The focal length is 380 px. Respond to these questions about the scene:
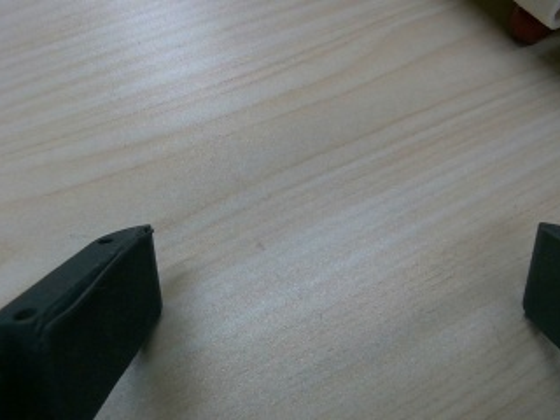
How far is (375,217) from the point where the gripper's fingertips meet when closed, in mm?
24

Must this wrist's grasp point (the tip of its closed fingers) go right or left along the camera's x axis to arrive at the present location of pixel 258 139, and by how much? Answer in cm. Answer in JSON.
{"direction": "left", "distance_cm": 2.7}

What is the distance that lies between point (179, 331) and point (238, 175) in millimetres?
56

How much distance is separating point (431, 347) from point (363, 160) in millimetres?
69

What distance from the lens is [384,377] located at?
109mm

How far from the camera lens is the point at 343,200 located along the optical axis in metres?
0.134

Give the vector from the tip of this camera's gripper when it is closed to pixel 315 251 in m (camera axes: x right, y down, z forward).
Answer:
(-0.006, 0.006, 0.014)

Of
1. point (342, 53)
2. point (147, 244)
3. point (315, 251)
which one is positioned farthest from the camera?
point (342, 53)

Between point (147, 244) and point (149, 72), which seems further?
point (149, 72)

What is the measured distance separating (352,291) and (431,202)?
0.044 meters

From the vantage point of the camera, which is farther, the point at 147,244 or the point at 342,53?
the point at 342,53

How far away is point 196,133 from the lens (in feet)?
0.488

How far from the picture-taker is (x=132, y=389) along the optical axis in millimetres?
90

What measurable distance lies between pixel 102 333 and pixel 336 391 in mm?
69

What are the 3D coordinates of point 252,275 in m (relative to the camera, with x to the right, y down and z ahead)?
(-0.008, 0.021, 0.124)

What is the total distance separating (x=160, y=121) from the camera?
152mm

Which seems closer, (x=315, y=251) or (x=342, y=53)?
(x=315, y=251)

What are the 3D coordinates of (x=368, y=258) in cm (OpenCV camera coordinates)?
(3.0, 1.6, 12.5)

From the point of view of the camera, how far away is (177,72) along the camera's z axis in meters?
0.162

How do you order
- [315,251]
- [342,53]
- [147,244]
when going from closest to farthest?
[147,244] → [315,251] → [342,53]

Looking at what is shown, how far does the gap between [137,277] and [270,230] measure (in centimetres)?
5.8

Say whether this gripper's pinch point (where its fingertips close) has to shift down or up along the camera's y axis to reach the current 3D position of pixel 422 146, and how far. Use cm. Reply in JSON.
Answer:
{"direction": "up", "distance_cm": 3.2}

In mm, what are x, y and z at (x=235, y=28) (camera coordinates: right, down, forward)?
(-20, -82, 173)

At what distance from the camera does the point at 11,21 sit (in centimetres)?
17.8

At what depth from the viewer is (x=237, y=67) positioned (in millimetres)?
163

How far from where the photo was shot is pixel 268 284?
4.83 inches

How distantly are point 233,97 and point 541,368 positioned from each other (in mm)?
141
